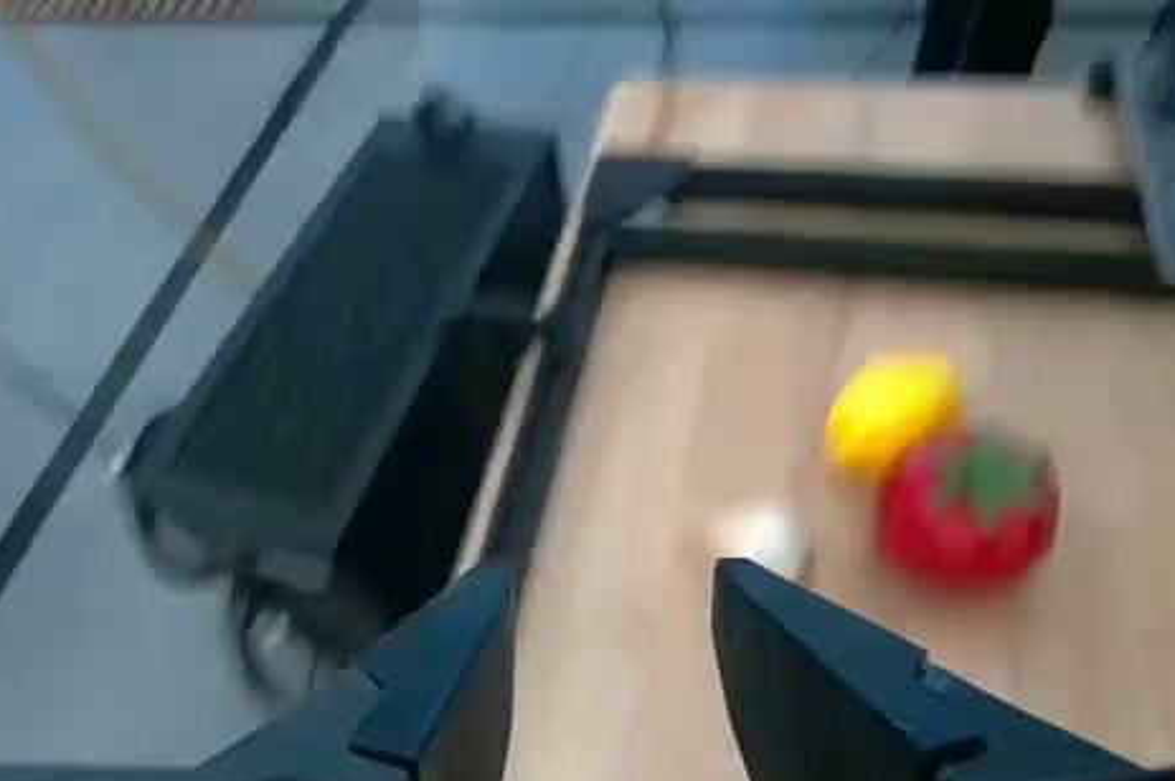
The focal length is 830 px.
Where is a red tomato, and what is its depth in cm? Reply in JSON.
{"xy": [973, 490], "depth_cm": 29.4}
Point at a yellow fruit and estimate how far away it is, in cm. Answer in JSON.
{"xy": [899, 401], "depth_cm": 32.8}
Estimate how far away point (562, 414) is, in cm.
38.6
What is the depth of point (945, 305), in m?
0.405
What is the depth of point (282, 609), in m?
0.856
